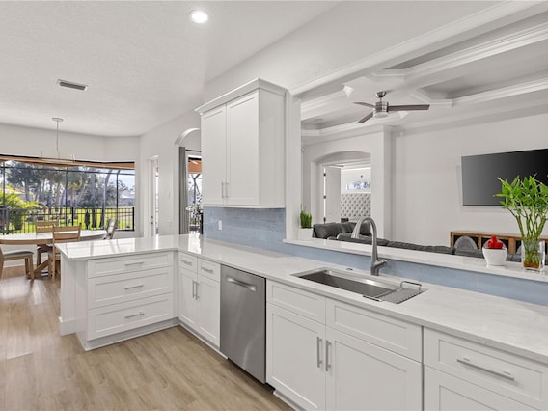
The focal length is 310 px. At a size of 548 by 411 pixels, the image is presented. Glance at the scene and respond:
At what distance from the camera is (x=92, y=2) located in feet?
7.39

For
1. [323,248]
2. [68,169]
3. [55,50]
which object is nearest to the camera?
[323,248]

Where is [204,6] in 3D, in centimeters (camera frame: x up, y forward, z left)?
(153, 236, 54)

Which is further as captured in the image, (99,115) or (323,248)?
(99,115)

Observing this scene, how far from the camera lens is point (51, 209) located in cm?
671

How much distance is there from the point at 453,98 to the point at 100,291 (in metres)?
5.53

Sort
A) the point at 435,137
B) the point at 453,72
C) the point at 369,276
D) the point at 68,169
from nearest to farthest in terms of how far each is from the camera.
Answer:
the point at 369,276 → the point at 453,72 → the point at 435,137 → the point at 68,169

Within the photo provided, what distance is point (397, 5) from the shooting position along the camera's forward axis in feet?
6.58

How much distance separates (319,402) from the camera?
1779 millimetres

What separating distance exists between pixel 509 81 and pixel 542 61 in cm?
60

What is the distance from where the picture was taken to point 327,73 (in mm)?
2431

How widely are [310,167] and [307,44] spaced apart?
5.20m

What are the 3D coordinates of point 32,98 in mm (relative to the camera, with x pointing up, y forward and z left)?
(1535, 4335, 3483)

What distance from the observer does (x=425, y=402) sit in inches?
52.7

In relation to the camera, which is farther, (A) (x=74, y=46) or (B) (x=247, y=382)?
(A) (x=74, y=46)

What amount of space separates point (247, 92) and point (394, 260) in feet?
5.93

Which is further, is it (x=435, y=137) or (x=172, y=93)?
(x=435, y=137)

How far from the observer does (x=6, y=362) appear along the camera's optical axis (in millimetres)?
2489

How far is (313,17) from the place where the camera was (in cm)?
254

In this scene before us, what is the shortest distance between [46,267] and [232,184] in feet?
16.8

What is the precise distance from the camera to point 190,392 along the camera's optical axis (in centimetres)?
218

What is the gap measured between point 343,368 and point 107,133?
6.95m

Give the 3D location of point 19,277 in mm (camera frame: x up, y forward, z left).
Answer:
(-1245, 5207, 4408)
